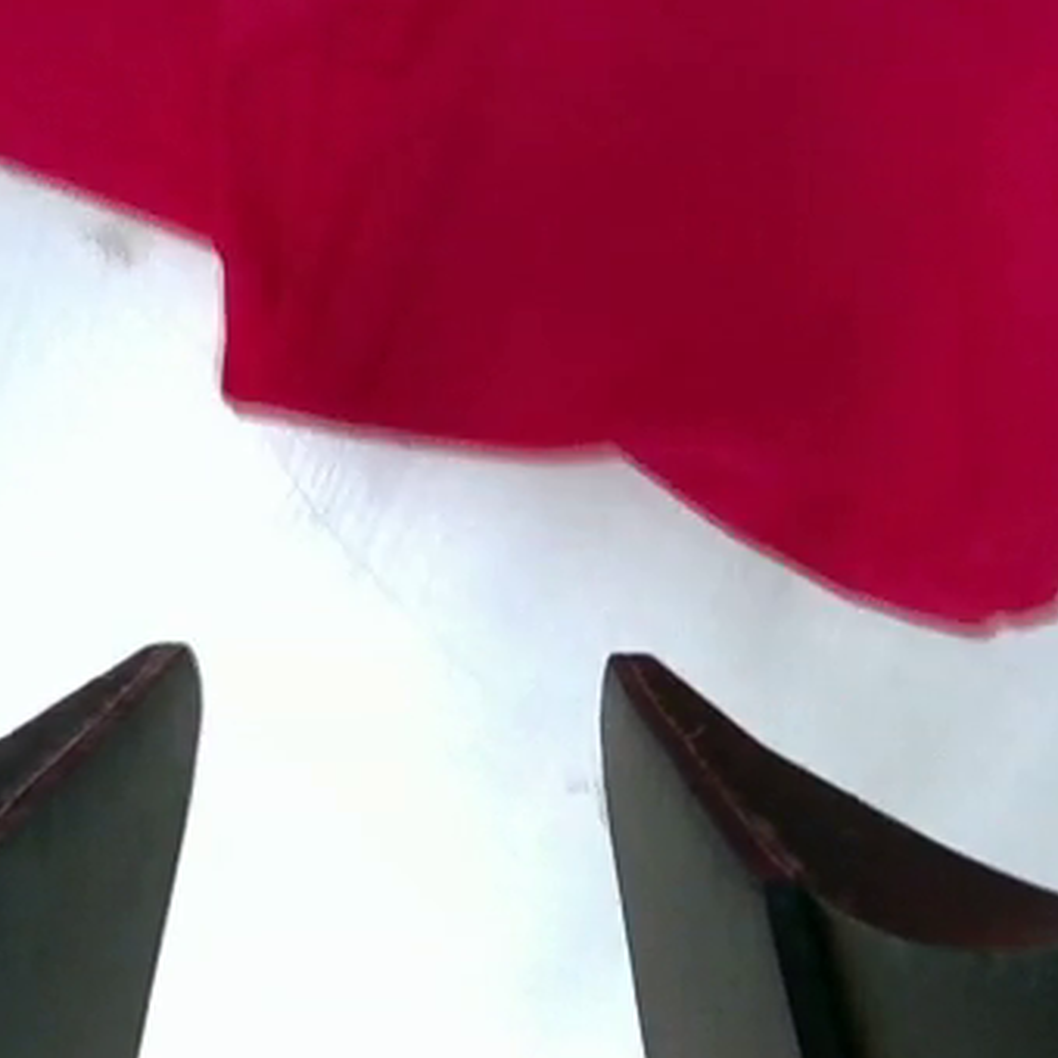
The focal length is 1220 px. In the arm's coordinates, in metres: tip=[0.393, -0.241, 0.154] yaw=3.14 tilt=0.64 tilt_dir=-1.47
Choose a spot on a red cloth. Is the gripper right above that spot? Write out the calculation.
Red cloth: pixel (823, 141)
Where the gripper would land: (466, 472)
Gap right in the image ≈ 0.068 m
Gap up in the image ≈ 0.068 m
Image right, in the arm's axes = (cos(yaw), sin(yaw)) = (cos(3.14), sin(3.14)) = (-1.000, 0.002)
Image up, in the arm's axes = (-sin(yaw), cos(yaw)) = (-0.002, -1.000)
Move = gap right · image right + gap up · image up = 0.068 · (-1.000, 0.002) + 0.068 · (-0.002, -1.000) = (-0.068, -0.068) m
Goal = tip + move = (0.393, -0.241) + (-0.068, -0.068) = (0.325, -0.309) m
Length of the move = √((-0.068)² + (-0.068)²) = 0.096 m
Lined up (within 0.02 m)? 0.096 ≥ 0.02, so no
